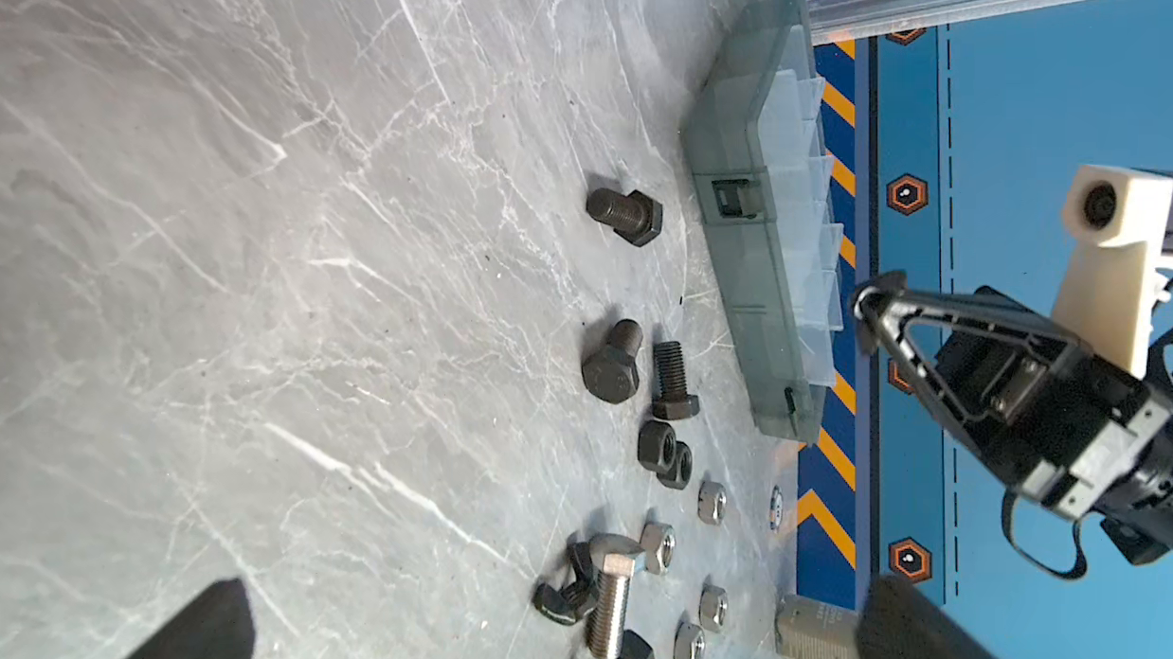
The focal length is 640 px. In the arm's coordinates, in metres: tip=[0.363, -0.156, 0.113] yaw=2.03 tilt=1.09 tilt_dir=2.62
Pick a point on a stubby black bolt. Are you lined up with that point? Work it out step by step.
Stubby black bolt: at (628, 213)
Going straight down, the gripper lands at: (179, 503)
Error right in the picture ≈ 0.199 m
Error up in the picture ≈ 0.079 m
Picture right, in the arm's axes = (cos(yaw), sin(yaw)) = (cos(2.03), sin(2.03)) = (-0.443, 0.896)
Picture up, in the arm's axes = (-sin(yaw), cos(yaw)) = (-0.896, -0.443)
Move = error right × picture right + error up × picture up = 0.199 × (-0.443, 0.896) + 0.079 × (-0.896, -0.443) = (-0.159, 0.143) m
Target = tip + move = (0.363, -0.156) + (-0.159, 0.143) = (0.204, -0.013) m
Distance to move = √((-0.159)² + 0.143²) = 0.214 m
Lined up (within 0.02 m)? 0.214 ≥ 0.02, so no
